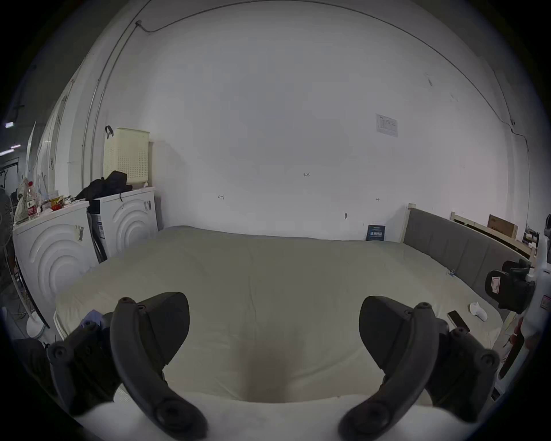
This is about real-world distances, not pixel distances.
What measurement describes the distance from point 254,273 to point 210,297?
235 millimetres

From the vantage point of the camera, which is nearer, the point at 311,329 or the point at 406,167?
the point at 311,329

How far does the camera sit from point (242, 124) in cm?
105.4

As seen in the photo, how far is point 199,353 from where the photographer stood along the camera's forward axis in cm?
29.2

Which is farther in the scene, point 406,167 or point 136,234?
point 406,167

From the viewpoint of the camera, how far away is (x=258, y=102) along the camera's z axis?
3.284 feet

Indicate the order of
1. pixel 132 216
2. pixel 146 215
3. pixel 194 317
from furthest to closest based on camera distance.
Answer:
pixel 146 215
pixel 132 216
pixel 194 317

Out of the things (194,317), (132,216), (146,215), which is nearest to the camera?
(194,317)

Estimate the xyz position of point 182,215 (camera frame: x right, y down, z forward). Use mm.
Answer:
(-805, -52, 1263)

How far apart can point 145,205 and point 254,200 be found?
88.2 centimetres

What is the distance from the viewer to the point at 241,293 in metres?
0.55

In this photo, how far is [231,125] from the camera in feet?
3.47

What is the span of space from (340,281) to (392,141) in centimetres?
120.2

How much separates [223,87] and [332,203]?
1.27 metres

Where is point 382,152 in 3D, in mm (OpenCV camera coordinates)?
(848, -550, 1046)

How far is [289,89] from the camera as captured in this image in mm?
961

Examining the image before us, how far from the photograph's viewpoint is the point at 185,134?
108.6 cm

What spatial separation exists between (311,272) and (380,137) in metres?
1.17

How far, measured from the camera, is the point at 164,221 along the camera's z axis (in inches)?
50.81

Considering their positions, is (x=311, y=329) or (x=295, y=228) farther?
(x=295, y=228)

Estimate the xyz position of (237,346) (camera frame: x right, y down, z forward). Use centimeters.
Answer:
(-10.0, 32.9, 33.7)

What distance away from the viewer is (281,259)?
0.83 metres

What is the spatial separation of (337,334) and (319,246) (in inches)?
27.03
